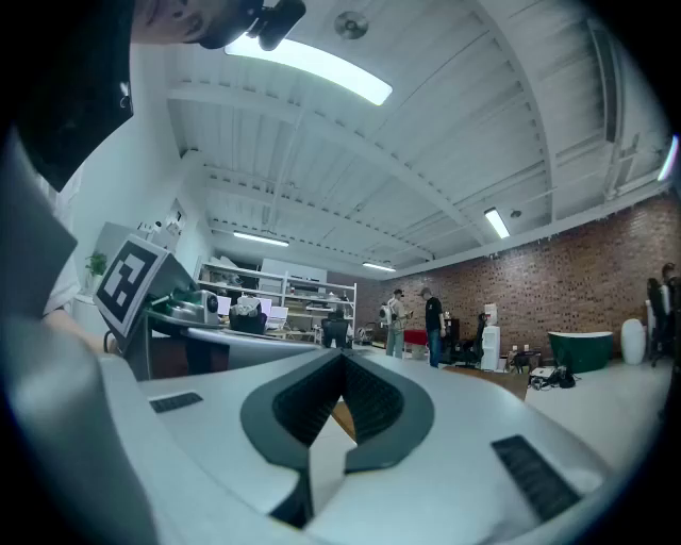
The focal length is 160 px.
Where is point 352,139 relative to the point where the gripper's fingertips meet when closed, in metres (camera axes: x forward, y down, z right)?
(1.315, -1.433, 0.126)

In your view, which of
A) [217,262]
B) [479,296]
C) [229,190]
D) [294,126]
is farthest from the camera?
[217,262]

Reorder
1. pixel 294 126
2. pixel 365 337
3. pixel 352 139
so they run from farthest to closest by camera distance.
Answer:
pixel 365 337 → pixel 352 139 → pixel 294 126

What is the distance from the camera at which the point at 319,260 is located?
4844 mm

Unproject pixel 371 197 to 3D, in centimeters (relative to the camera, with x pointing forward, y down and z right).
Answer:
(242.9, -117.5, 48.9)

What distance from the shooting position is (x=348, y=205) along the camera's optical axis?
268.4cm

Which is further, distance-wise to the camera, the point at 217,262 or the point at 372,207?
the point at 217,262

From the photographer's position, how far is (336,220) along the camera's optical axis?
3.00 meters

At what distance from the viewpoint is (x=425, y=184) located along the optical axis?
75.84 inches

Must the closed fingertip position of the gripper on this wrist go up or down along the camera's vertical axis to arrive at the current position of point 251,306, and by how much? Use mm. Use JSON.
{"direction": "down", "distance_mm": 393}

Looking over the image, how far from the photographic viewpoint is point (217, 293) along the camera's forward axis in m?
3.51

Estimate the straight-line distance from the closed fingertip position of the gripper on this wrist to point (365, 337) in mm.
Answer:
6168

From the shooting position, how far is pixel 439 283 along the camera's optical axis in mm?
3996

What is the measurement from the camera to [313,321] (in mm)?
4301

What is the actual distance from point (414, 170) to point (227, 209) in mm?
3485

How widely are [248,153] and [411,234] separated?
3.41 metres

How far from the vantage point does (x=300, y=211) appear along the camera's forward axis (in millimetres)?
2691

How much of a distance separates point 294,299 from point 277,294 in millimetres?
480

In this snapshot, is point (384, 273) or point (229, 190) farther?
point (384, 273)

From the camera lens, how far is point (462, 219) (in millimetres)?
2465

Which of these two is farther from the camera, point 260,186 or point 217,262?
point 217,262

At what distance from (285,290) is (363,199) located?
8.779 feet

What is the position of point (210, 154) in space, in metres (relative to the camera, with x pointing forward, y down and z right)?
(1.537, -1.583, -1.799)

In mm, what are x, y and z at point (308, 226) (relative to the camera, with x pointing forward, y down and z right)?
(3468, -986, -746)

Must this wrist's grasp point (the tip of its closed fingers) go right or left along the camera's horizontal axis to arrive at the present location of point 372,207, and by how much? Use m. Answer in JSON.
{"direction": "right", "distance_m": 0.555}

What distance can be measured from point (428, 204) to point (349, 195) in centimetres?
135.4

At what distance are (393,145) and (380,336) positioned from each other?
553.4cm
